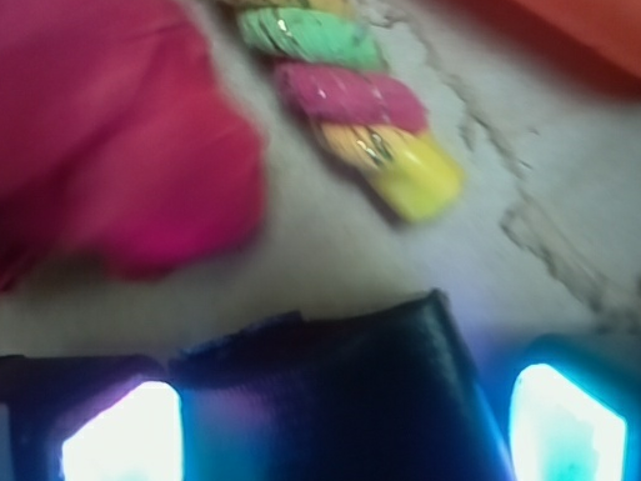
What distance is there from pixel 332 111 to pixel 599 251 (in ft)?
0.169

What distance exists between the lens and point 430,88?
0.231ft

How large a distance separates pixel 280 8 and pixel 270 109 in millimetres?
16

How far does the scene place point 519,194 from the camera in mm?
70

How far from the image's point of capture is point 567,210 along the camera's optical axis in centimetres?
6.9

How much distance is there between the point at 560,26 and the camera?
0.060 m

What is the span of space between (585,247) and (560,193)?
0.41 inches

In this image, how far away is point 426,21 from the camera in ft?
0.231

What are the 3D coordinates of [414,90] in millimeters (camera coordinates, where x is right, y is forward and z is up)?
(16, 71, 26)

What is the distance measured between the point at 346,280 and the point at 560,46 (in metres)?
0.056

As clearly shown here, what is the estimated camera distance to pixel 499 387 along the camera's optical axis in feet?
0.229

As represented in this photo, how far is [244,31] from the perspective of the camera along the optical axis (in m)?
0.064

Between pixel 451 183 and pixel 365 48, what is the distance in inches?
0.96

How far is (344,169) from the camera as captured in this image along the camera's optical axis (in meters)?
0.071

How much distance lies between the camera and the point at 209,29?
71 millimetres

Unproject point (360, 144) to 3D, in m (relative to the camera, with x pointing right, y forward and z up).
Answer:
(0.006, 0.063, 0.015)

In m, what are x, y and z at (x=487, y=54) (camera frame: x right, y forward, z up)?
(0.029, 0.070, 0.033)
